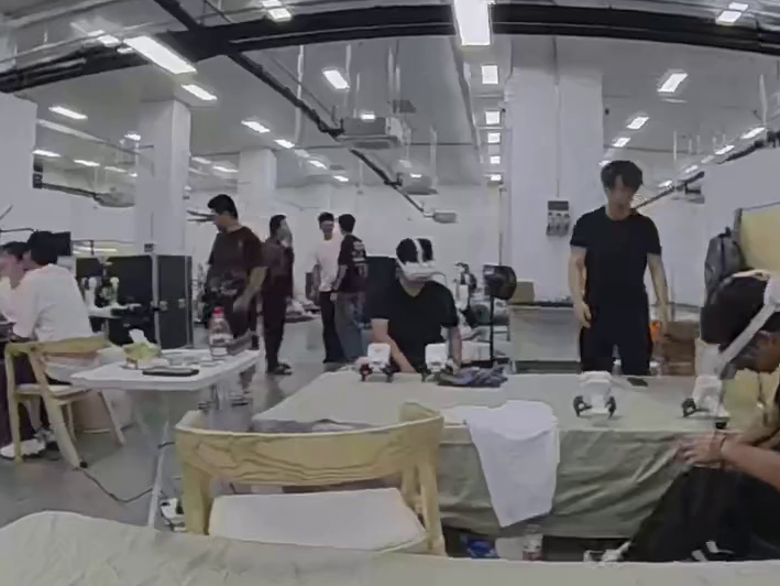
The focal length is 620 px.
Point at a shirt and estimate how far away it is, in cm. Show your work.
Pixel: (615, 248)
Opposite edges: (608, 310), (617, 220)
Size in the image = sqrt((617 - 608)^2 + (310 - 220)^2) = 90 px
Actual size ≈ 47.7 cm
Depth = focal length * actual size / size in the image = 620 * 47.7 / 90 = 328.6 cm
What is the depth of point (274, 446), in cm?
103.6
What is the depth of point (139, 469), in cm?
296.9
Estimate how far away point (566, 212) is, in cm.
634.6
